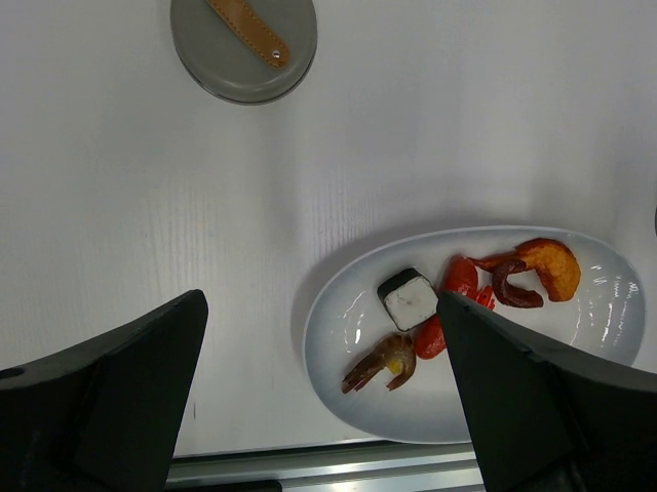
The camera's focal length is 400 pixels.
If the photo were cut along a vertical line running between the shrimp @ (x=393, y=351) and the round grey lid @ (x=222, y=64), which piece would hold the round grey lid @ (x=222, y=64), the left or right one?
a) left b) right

a

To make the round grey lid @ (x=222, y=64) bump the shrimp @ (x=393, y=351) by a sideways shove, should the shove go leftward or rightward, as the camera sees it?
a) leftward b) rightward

b

